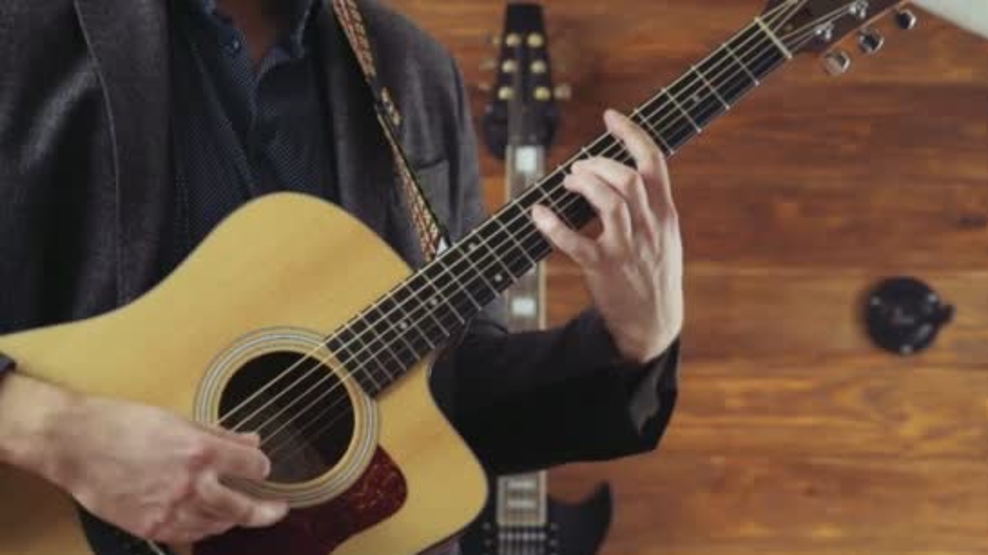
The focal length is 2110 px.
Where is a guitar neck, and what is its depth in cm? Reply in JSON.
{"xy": [517, 231], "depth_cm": 163.4}
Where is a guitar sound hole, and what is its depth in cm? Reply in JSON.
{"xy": [290, 414], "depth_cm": 157.5}
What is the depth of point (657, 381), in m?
1.69
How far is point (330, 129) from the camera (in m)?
1.71
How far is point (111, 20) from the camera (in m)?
1.58
